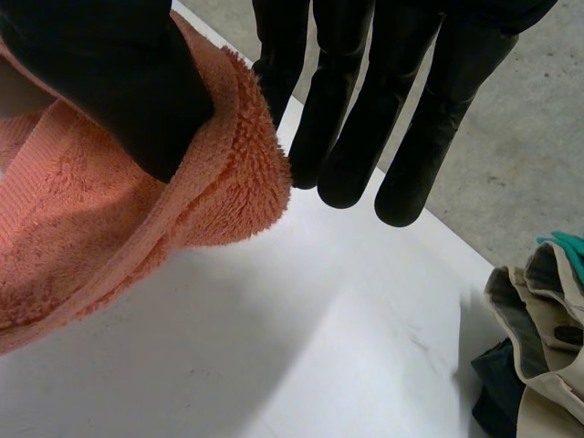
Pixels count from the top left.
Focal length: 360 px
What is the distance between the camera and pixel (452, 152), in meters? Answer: 0.598
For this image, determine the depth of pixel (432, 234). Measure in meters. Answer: 0.542
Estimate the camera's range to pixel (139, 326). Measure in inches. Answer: 6.7
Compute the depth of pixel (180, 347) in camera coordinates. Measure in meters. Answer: 0.173
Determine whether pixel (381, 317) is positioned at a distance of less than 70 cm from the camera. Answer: yes
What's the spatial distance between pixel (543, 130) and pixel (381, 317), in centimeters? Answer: 44.7
